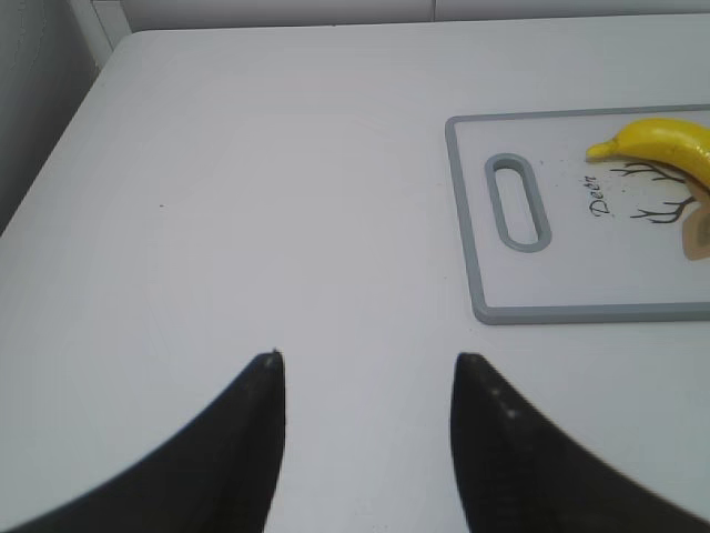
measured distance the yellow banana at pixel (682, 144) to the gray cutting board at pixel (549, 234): 134 millimetres
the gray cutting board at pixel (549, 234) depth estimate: 419 millimetres
